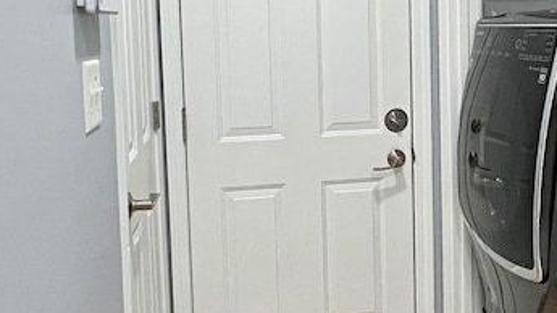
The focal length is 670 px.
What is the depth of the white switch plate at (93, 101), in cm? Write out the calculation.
Edges: (91, 59), (93, 131)
True size ≈ 14.1 cm
Size in the image = √((93 − 91)² + (131 − 59)²) = 72 px
Depth = focal length × true size ÷ size in the image = 670 × 14.1 ÷ 72 = 131.2 cm
